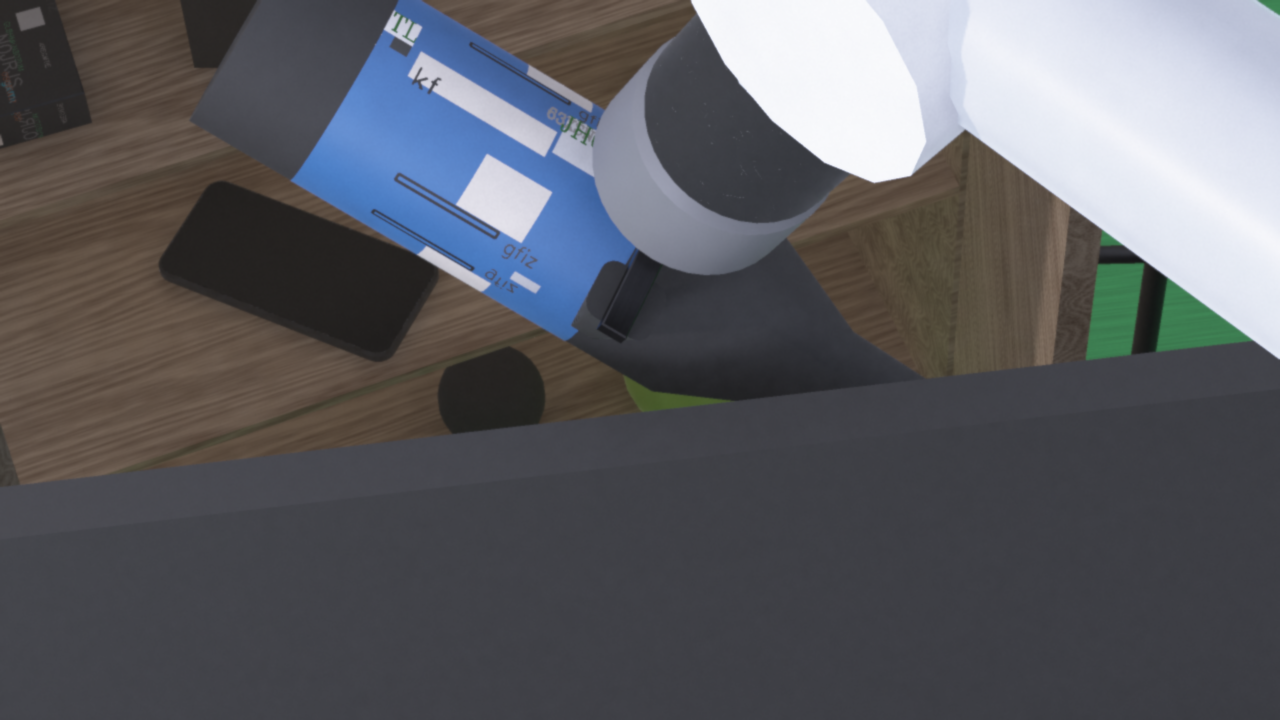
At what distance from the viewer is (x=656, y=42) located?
2.218 m

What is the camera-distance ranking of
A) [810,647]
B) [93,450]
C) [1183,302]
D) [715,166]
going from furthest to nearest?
[1183,302] → [93,450] → [810,647] → [715,166]

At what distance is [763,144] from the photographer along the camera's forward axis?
115.5 cm

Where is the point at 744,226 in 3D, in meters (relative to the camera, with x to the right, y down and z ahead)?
(0.033, -0.043, 1.211)

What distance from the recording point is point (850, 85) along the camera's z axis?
1.065m

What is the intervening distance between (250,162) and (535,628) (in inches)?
34.93

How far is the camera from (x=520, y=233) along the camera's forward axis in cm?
128.4

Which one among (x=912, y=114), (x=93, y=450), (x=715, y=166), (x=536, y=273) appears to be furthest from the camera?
(x=93, y=450)

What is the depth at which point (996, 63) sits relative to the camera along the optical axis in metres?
1.029

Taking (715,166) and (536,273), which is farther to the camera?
(536,273)

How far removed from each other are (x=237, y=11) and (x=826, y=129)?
816 mm

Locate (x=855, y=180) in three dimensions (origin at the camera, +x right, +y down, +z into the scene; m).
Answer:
(0.123, -0.102, 2.161)

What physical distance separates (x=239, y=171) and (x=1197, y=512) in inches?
37.99

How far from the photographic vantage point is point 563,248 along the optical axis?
1.286 metres

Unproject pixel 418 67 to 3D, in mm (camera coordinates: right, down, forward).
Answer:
(-74, -98, 1277)

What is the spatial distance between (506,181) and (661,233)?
0.077 metres

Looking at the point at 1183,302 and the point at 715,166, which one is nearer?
the point at 715,166

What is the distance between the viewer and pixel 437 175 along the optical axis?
127.8cm

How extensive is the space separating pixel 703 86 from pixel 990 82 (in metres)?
0.150

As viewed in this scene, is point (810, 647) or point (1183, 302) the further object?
point (1183, 302)

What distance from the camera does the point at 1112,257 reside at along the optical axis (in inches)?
62.79

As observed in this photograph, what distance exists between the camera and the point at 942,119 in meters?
1.053

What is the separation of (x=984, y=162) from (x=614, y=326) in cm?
79.8
